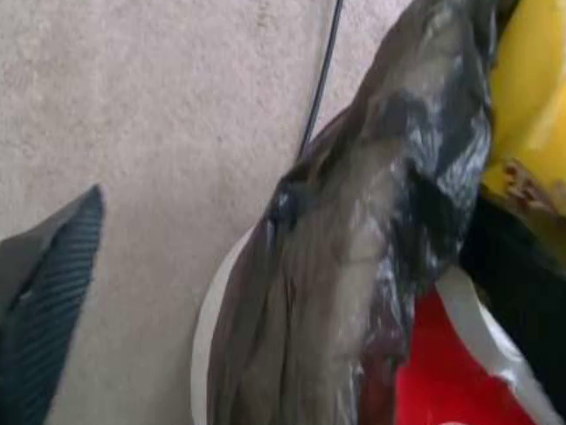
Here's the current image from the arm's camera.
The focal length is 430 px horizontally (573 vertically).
* **the surface at 338,12 → the surface at 292,80 length (centimetres):** 7.5
* **Euclidean distance the surface at 205,22 to the surface at 373,1 (centimetres):** 17.8
* **the surface at 292,80 depth (centimetres):** 39.6
